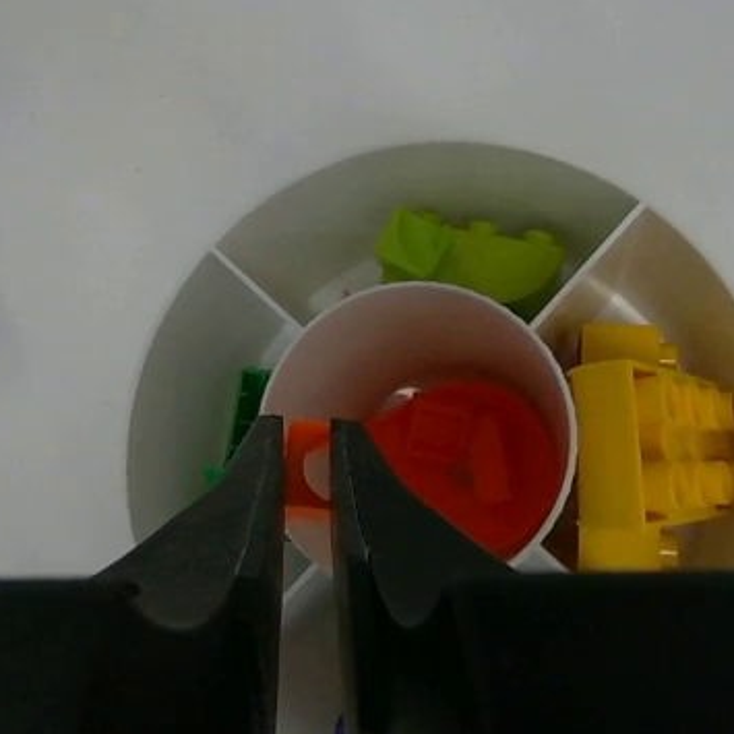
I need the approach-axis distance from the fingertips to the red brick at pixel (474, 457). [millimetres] 22 mm
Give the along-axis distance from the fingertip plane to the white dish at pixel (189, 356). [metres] 0.056 m
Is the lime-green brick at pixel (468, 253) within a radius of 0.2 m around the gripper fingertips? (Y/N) Y
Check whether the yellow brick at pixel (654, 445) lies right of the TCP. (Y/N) Y
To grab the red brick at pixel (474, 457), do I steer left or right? right
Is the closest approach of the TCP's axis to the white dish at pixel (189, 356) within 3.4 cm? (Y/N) N
